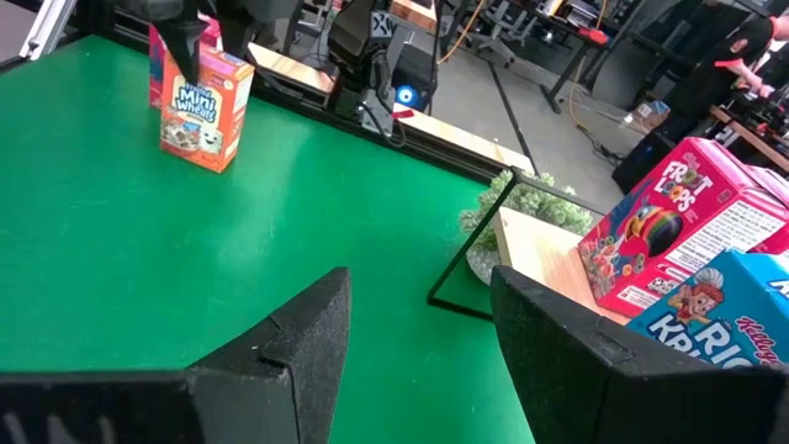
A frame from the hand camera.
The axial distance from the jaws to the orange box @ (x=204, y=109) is 334 millimeters.
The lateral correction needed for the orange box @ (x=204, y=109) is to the left.
